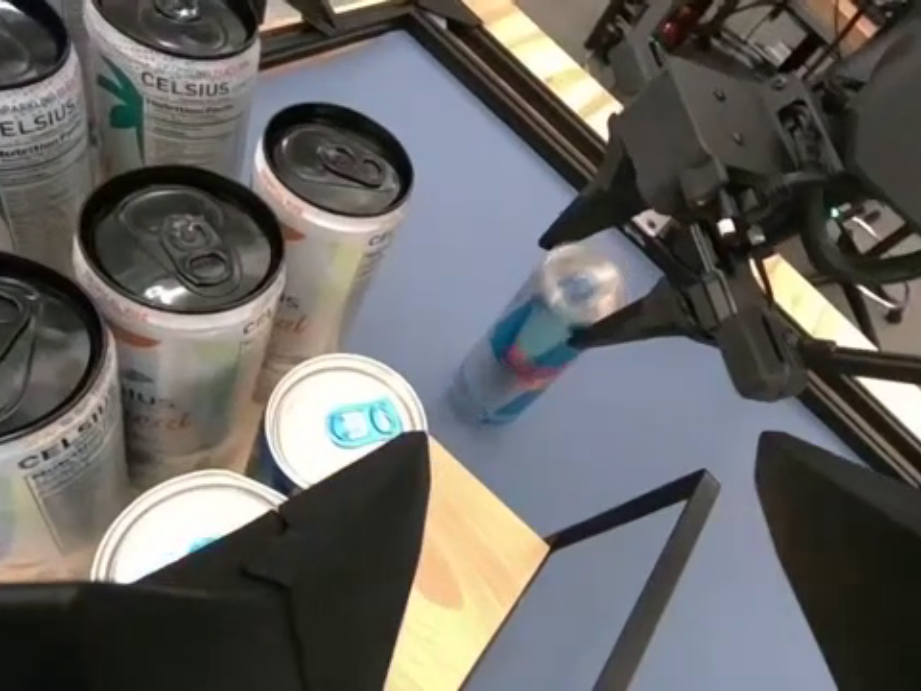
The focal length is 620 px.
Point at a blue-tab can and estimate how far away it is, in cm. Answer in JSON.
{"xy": [350, 423], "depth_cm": 20.4}
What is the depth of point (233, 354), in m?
0.199
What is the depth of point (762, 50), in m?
2.473
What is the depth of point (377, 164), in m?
0.236
